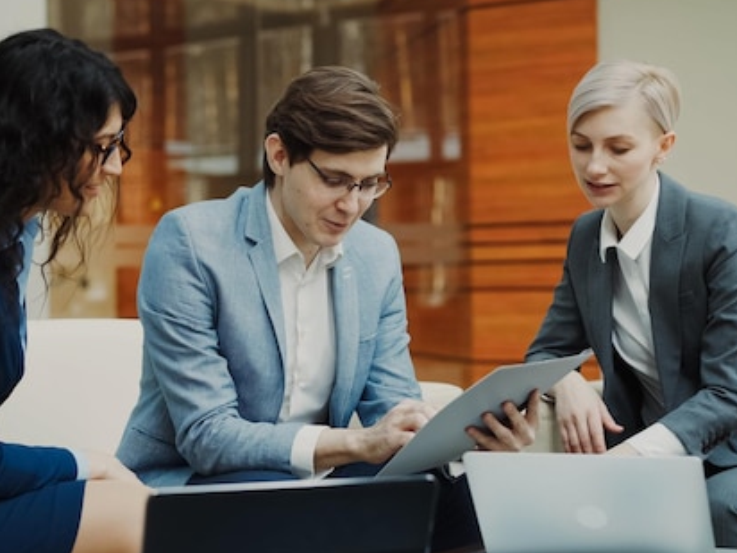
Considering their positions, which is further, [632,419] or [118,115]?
[632,419]

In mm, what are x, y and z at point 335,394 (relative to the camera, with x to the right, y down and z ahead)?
(-62, 222, 2649)

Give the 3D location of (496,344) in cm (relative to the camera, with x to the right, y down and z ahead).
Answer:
(61, 32, 674)

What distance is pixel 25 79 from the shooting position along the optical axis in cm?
202

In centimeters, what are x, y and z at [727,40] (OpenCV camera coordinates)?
(154, -101, 615)

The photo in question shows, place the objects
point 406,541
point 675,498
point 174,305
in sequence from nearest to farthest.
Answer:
point 406,541
point 675,498
point 174,305

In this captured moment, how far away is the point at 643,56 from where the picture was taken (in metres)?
6.33

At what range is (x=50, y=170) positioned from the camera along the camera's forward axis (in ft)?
6.61

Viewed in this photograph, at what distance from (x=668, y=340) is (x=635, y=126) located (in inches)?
16.4

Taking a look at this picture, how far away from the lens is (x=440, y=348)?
6.99 m

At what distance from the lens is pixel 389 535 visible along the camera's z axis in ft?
5.41

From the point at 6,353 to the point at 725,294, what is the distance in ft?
4.55

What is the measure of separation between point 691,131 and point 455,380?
165cm

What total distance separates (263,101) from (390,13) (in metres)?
0.80

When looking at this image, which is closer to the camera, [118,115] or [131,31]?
[118,115]

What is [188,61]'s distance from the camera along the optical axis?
292 inches

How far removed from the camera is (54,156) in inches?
79.4

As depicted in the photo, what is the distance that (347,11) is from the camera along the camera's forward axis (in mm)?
7317

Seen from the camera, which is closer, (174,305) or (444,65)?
(174,305)

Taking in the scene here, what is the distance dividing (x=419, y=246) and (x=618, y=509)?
5.12 m

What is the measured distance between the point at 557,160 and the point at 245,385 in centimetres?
424

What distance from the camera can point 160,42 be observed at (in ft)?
24.4

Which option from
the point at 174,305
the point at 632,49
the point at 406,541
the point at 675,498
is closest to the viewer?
the point at 406,541
